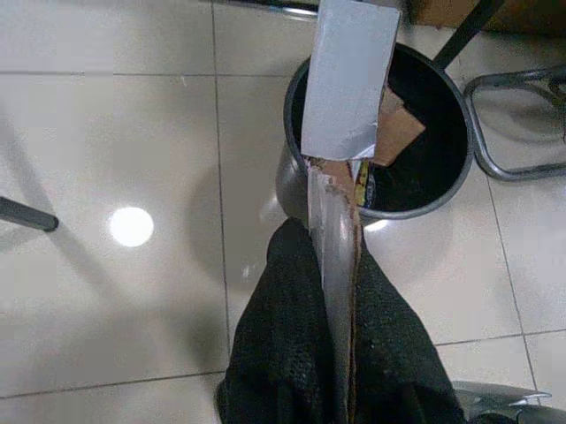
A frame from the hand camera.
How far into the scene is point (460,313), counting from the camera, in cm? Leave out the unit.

70

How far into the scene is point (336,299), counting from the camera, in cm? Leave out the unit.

7

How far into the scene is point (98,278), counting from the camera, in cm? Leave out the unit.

60

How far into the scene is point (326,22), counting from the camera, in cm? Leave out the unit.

8

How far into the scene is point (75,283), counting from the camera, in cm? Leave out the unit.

59

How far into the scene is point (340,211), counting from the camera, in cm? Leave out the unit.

7

